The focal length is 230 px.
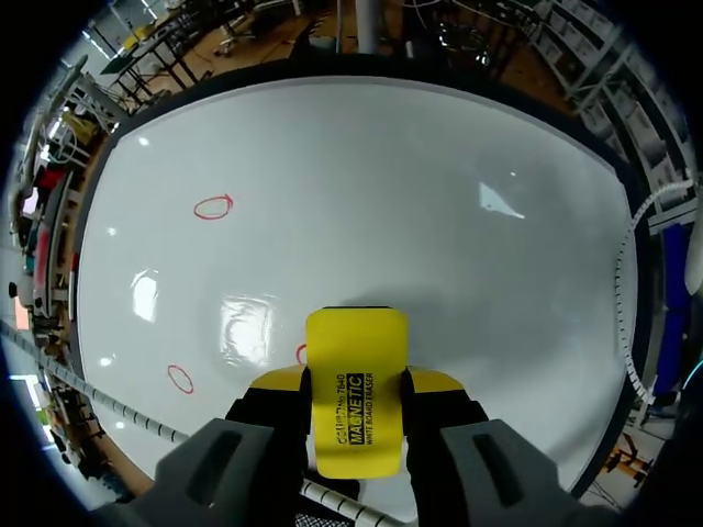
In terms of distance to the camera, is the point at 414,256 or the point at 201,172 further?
the point at 201,172

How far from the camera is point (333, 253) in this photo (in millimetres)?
154

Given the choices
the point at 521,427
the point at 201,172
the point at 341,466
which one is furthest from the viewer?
the point at 201,172

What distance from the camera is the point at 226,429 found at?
1.88 inches

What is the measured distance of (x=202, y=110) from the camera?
7.28 inches

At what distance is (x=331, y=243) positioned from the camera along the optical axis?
0.155 m

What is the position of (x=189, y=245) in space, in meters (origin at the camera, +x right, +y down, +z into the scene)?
(-0.145, -0.020, 0.162)

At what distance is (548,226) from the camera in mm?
146

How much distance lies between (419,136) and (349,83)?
0.307 feet

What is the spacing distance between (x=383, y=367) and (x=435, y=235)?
0.316 ft

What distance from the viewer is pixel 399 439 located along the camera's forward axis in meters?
0.091

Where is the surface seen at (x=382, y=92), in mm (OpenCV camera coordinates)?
(24, -164, 169)

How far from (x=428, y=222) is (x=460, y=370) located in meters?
0.106

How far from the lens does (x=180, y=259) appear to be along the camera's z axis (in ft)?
0.529

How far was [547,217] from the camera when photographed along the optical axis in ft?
0.483

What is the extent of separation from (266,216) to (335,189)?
0.181ft

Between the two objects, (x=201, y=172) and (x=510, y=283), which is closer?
(x=510, y=283)

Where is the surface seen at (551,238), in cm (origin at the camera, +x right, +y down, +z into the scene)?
(16.7, -2.6, 14.5)

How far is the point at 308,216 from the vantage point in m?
0.158

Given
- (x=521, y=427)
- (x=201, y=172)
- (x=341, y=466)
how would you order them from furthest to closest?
(x=201, y=172), (x=521, y=427), (x=341, y=466)

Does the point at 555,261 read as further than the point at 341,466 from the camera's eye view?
Yes

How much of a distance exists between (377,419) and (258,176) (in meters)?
0.186

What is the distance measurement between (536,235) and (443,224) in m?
0.087
